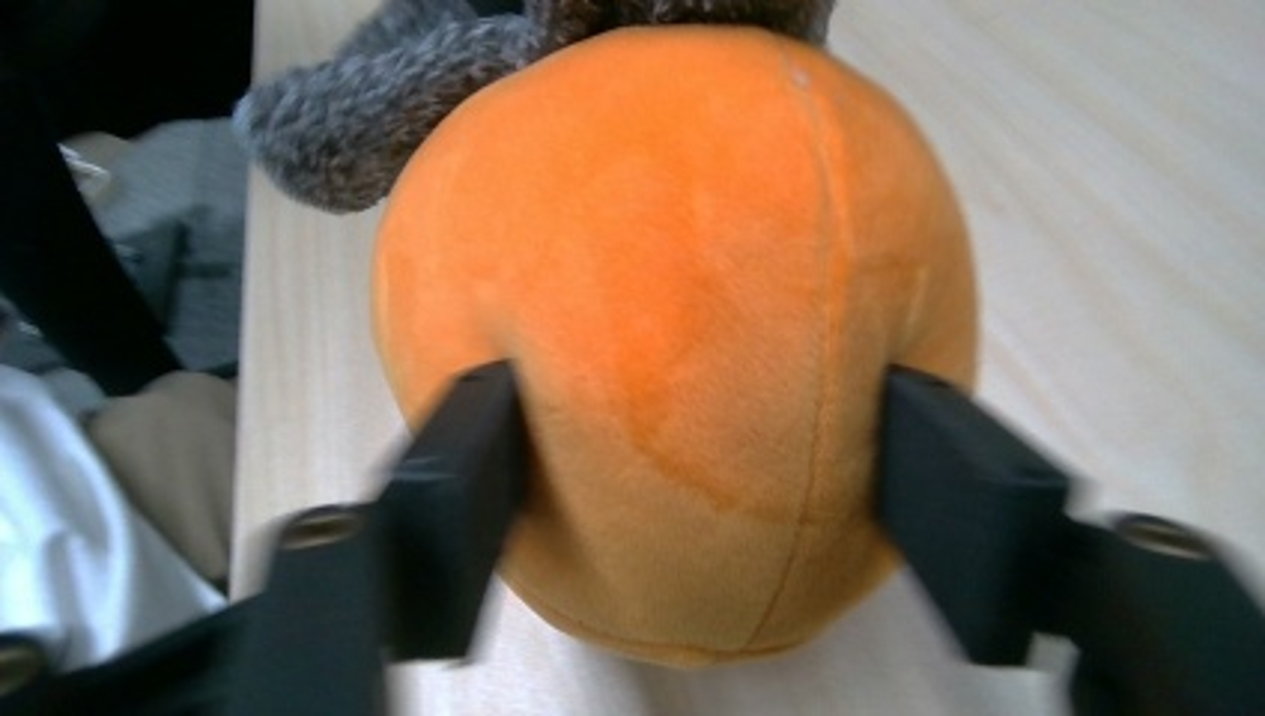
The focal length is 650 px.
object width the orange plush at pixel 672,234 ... 6.9 centimeters
